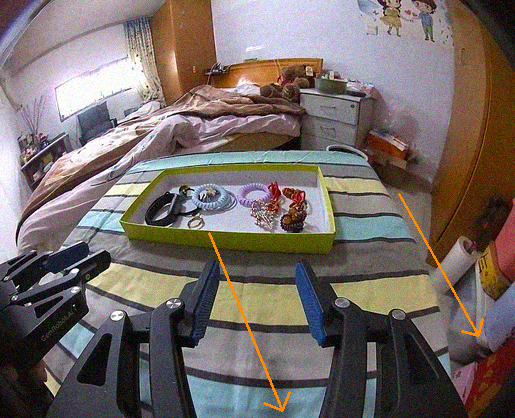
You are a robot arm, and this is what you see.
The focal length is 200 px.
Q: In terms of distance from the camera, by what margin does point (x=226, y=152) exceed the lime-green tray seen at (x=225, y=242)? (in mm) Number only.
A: 215
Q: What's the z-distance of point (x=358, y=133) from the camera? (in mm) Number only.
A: 998
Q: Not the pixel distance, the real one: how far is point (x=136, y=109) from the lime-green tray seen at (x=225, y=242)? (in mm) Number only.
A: 2950
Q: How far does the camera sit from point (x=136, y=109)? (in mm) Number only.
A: 2132
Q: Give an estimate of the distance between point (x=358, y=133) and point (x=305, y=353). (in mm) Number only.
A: 1204
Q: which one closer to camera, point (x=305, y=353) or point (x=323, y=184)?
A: point (x=305, y=353)
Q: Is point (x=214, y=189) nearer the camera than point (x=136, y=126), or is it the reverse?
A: point (x=214, y=189)
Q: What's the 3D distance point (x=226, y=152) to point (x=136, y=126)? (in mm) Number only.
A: 1316
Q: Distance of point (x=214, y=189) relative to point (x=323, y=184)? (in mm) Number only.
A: 166
